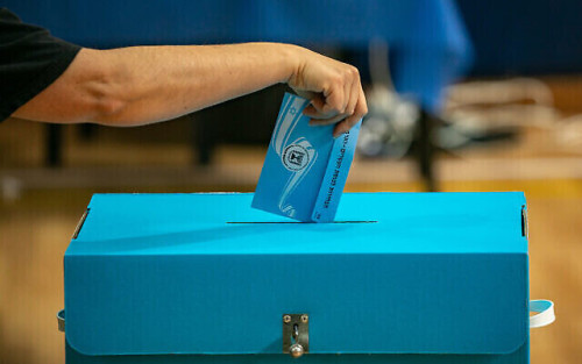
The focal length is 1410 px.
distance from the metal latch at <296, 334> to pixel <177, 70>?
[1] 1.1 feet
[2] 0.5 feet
1
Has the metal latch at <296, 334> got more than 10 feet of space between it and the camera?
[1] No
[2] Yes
1
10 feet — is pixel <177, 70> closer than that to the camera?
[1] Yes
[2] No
1
